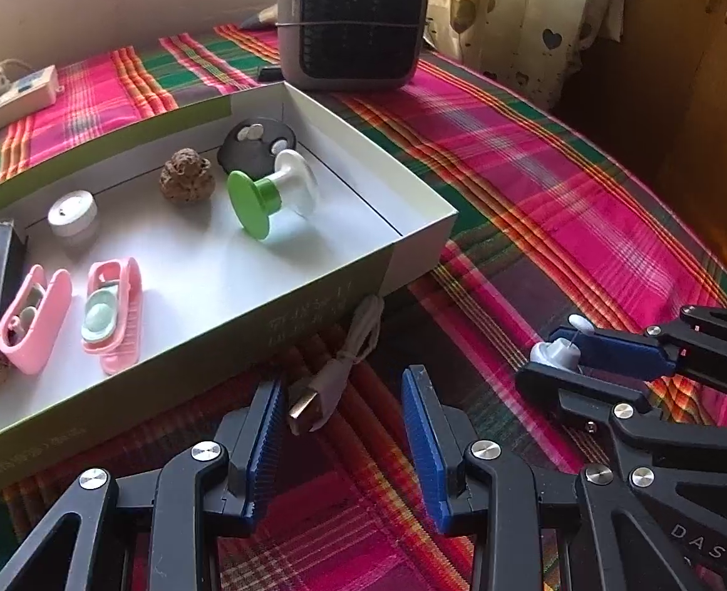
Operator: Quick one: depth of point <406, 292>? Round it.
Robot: About 17 cm from the camera.
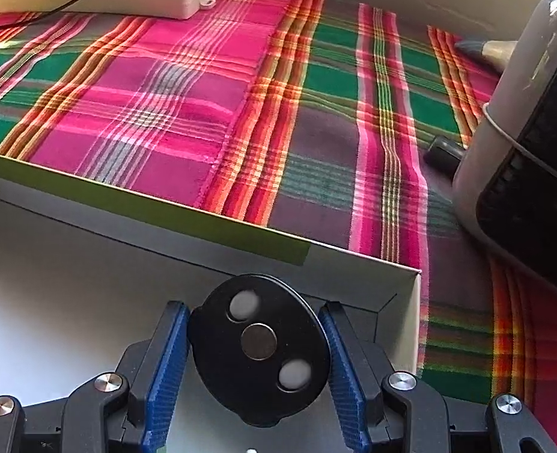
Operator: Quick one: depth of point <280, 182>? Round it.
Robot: About 17 cm from the camera.
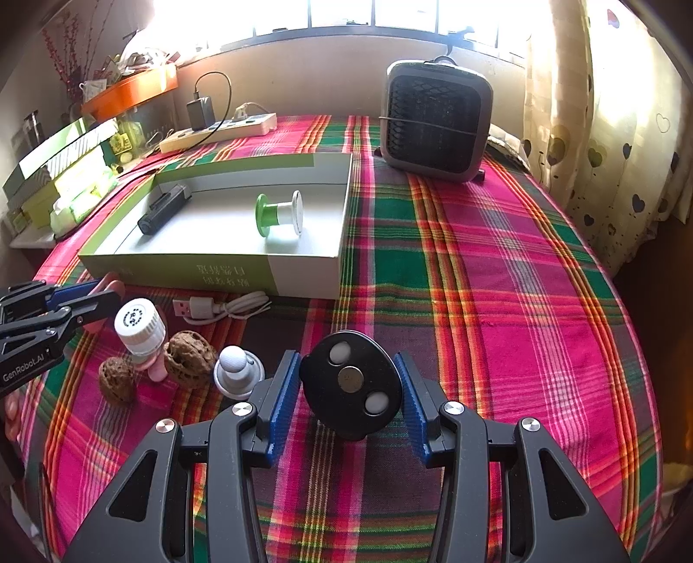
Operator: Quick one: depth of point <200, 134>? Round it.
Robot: About 38 cm from the camera.
